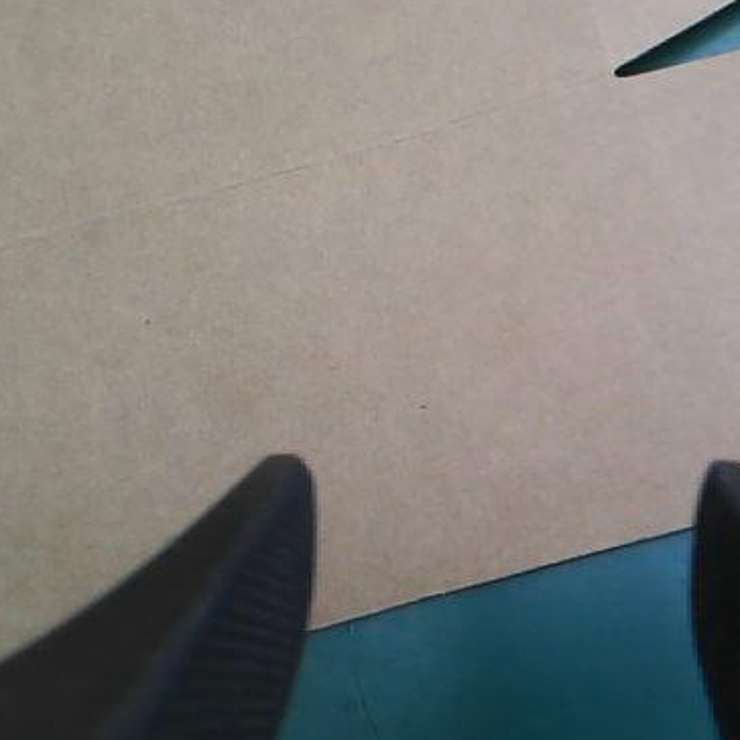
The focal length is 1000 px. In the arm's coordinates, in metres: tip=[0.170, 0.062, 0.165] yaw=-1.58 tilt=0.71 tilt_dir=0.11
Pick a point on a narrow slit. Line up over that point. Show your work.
Narrow slit: at (718, 29)
Spot straight below the gripper: (537, 567)
Gap right in the image ~ 0.043 m
Gap up in the image ~ 0.123 m
Image right, in the arm's axes = (cos(yaw), sin(yaw)) = (cos(-1.58), sin(-1.58)) = (-0.009, -1.000)
Image up, in the arm's axes = (-sin(yaw), cos(yaw)) = (1.000, -0.009)
Move = gap right * image right + gap up * image up = 0.043 * (-0.009, -1.000) + 0.123 * (1.000, -0.009) = (0.123, -0.044) m
New position = tip + move = (0.170, 0.062) + (0.123, -0.044) = (0.293, 0.018) m
Length of the move = sqrt(0.123**2 + (-0.044)**2) = 0.131 m
Lined up to begin with (within 0.02 m)? 0.131 >= 0.02, so no
